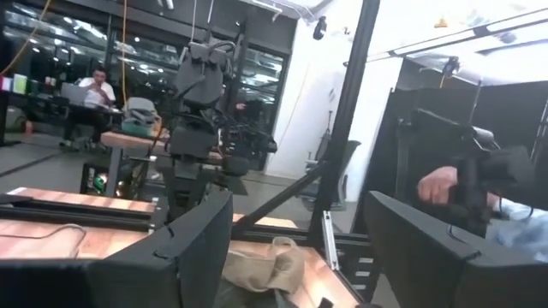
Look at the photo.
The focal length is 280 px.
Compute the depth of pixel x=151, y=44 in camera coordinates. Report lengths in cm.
399.0
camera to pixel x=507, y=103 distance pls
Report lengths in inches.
72.2
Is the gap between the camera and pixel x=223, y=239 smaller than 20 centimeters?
yes
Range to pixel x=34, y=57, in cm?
368.8
